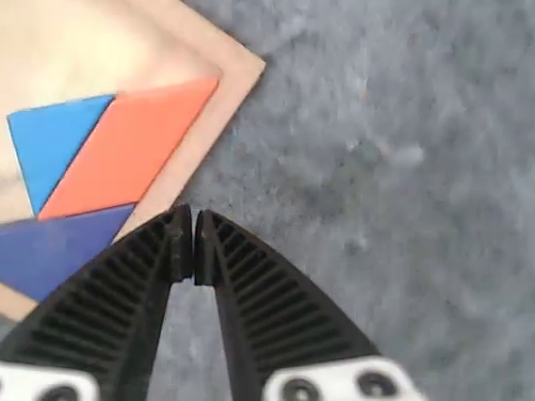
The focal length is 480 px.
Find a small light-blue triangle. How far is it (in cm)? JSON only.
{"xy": [49, 133], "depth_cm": 15.6}
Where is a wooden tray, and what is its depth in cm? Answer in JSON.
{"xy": [9, 12], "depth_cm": 15.5}
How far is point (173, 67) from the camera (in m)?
0.163
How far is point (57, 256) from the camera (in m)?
0.164
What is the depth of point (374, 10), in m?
0.170
